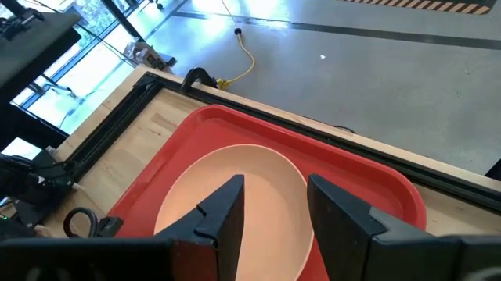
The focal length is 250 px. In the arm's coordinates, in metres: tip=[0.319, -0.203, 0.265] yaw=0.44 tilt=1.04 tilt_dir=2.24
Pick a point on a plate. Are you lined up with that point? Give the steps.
Plate: pixel (268, 195)
Spot straight below the gripper: (342, 278)
Offset right in the image: about -0.090 m
Offset up in the image: about 0.122 m
Image right, in the arm's axes = (cos(yaw), sin(yaw)) = (cos(0.44), sin(0.44)) = (0.905, 0.426)
Image up, in the arm's axes = (-sin(yaw), cos(yaw)) = (-0.426, 0.905)
Move = offset right * image right + offset up * image up = -0.090 * (0.905, 0.426) + 0.122 * (-0.426, 0.905) = (-0.133, 0.072) m
New position = tip + move = (0.319, -0.203) + (-0.133, 0.072) = (0.186, -0.131) m
Length of the move = sqrt((-0.133)^2 + 0.072^2) = 0.151 m
Lined up (within 0.02 m)? 0.151 >= 0.02, so no
